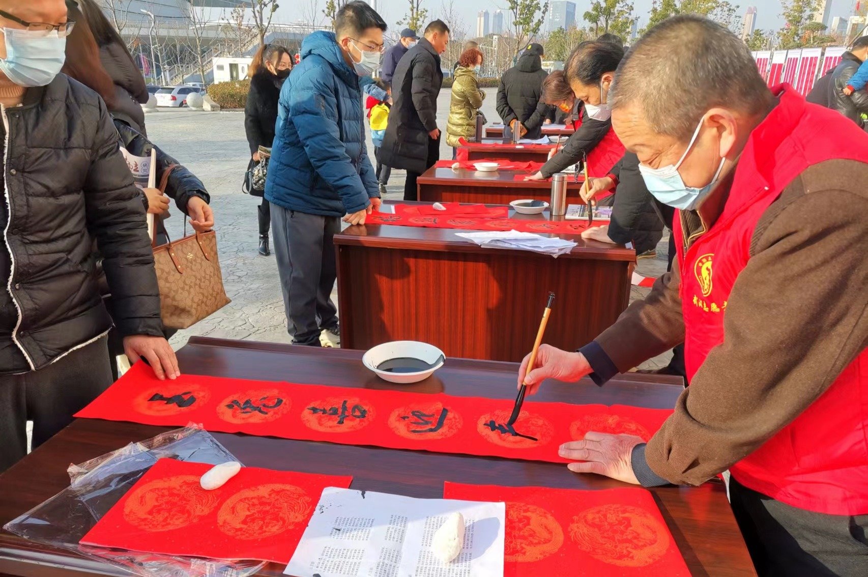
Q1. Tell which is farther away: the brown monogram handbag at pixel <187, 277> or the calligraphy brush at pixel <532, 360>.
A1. brown monogram handbag

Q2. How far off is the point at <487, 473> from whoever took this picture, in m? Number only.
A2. 1.54

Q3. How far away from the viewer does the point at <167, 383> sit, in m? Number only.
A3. 1.87

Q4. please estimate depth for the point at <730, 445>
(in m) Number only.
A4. 1.32

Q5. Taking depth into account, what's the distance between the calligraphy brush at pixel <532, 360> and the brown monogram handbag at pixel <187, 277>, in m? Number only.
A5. 1.09

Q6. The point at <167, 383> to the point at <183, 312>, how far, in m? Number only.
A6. 0.38

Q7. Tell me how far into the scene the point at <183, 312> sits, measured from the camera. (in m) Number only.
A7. 2.20

